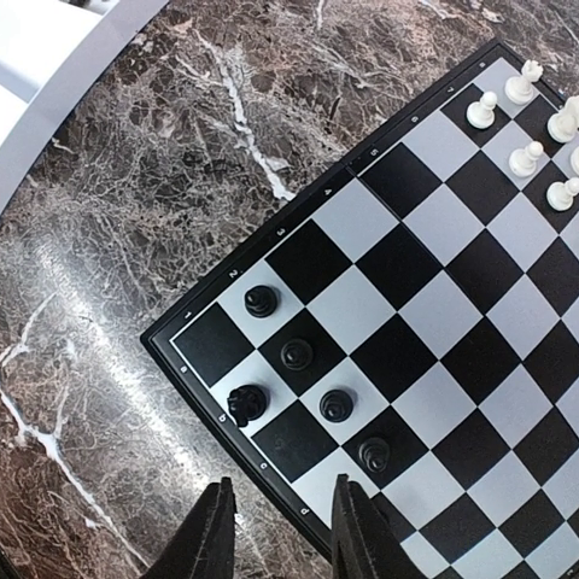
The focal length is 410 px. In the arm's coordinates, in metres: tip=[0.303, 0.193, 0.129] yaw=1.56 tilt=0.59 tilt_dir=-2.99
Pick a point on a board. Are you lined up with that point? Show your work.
Board: pixel (450, 300)
Spot straight below the gripper: (306, 425)
Error right in the image ~ 0.071 m
Error up in the image ~ 0.060 m
Image right, in the arm's axes = (cos(yaw), sin(yaw)) = (cos(1.56), sin(1.56)) = (0.011, 1.000)
Image up, in the arm's axes = (-sin(yaw), cos(yaw)) = (-1.000, 0.011)
Move = error right * image right + error up * image up = 0.071 * (0.011, 1.000) + 0.060 * (-1.000, 0.011) = (-0.059, 0.072) m
Target = tip + move = (0.303, 0.193) + (-0.059, 0.072) = (0.244, 0.265) m
Length of the move = sqrt((-0.059)**2 + 0.072**2) = 0.093 m
Lined up (within 0.02 m)? 0.093 >= 0.02, so no
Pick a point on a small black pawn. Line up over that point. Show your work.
Small black pawn: pixel (337, 404)
Spot straight below the gripper: (306, 425)
Error right in the image ~ 0.015 m
Error up in the image ~ 0.011 m
Image right, in the arm's axes = (cos(yaw), sin(yaw)) = (cos(1.56), sin(1.56)) = (0.011, 1.000)
Image up, in the arm's axes = (-sin(yaw), cos(yaw)) = (-1.000, 0.011)
Move = error right * image right + error up * image up = 0.015 * (0.011, 1.000) + 0.011 * (-1.000, 0.011) = (-0.011, 0.015) m
Target = tip + move = (0.303, 0.193) + (-0.011, 0.015) = (0.292, 0.208) m
Length of the move = sqrt((-0.011)**2 + 0.015**2) = 0.019 m
Lined up before the move (within 0.02 m)? 0.019 < 0.02, so yes
